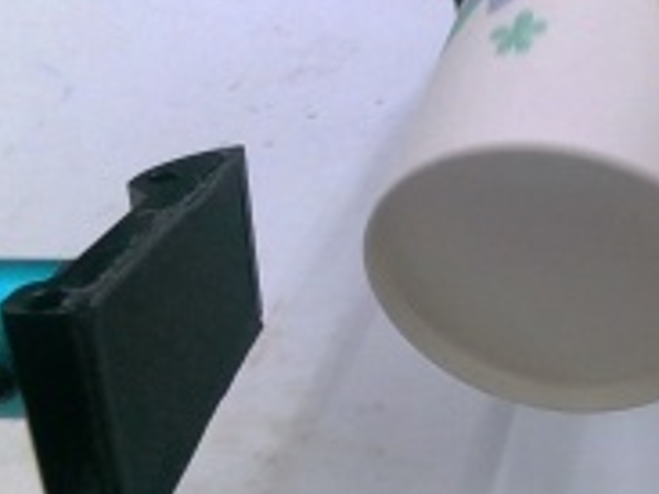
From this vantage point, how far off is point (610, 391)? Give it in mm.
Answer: About 116 mm
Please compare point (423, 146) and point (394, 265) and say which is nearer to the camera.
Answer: Point (423, 146)
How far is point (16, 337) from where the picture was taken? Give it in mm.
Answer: About 75 mm
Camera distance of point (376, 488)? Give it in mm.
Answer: About 225 mm
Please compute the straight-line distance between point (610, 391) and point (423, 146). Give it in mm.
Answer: About 55 mm
